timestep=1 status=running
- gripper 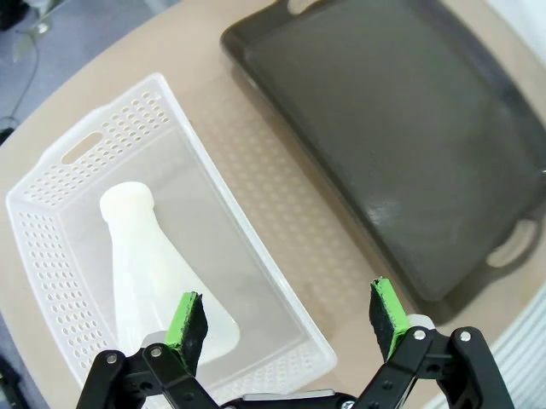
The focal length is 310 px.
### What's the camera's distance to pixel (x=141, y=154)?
0.312 meters

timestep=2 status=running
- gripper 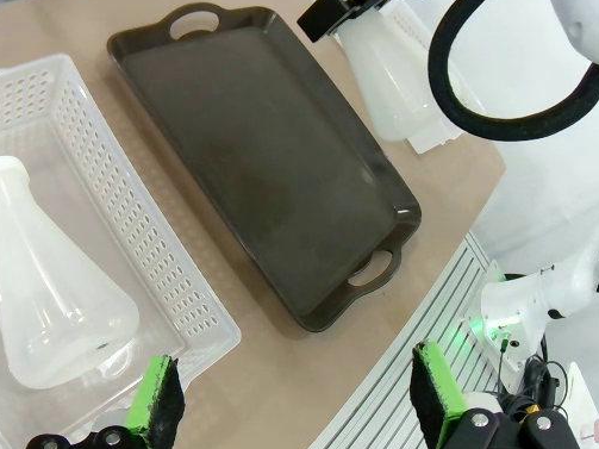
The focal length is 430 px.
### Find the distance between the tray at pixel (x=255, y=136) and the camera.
0.501 meters

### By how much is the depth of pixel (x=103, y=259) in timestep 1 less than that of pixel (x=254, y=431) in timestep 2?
0.073 meters

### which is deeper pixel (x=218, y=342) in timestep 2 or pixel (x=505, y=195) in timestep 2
pixel (x=505, y=195) in timestep 2

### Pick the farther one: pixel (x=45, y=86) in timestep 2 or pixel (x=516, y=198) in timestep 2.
pixel (x=516, y=198) in timestep 2

